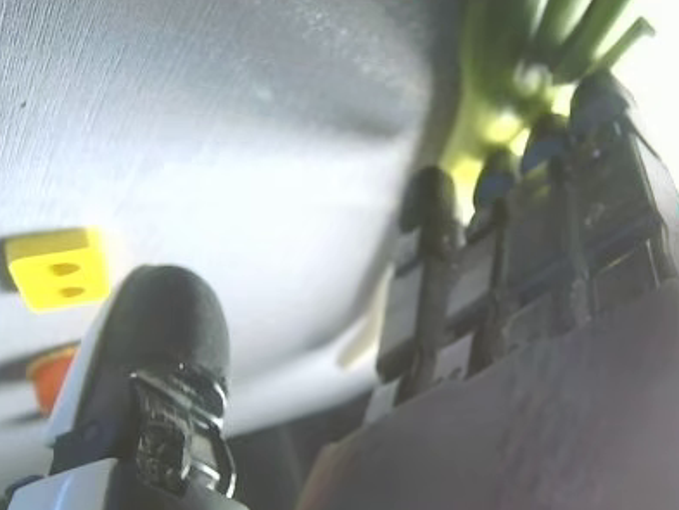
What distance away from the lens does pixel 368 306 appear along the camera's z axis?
0.38 m

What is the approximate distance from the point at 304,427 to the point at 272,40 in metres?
0.83

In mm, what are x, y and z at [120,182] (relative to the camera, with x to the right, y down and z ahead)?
(-61, -20, 168)

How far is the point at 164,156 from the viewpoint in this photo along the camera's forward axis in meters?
0.16

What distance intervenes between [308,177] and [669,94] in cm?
16.1

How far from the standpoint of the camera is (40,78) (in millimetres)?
126

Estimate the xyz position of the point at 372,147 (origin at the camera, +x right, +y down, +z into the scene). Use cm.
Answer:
(1.1, -3.6, 18.7)

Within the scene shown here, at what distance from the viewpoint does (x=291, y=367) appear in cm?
49.5

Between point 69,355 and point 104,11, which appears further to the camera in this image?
point 69,355

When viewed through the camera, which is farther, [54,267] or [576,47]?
[54,267]

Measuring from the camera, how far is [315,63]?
0.14 metres

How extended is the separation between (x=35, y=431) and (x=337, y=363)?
24.6 cm

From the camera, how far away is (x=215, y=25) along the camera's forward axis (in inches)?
4.88

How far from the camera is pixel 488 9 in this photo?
0.378ft

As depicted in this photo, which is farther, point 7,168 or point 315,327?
point 315,327

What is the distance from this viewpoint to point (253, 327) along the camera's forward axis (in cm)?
34.0

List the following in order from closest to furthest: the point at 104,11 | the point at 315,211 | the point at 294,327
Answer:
1. the point at 104,11
2. the point at 315,211
3. the point at 294,327

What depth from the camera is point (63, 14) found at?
11.3cm

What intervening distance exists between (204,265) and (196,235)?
2.6 centimetres

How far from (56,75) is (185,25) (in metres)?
0.03

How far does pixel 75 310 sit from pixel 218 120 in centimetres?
12.7

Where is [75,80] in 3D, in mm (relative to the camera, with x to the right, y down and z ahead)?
(-55, -37, 129)

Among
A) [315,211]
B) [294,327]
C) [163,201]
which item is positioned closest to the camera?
[163,201]
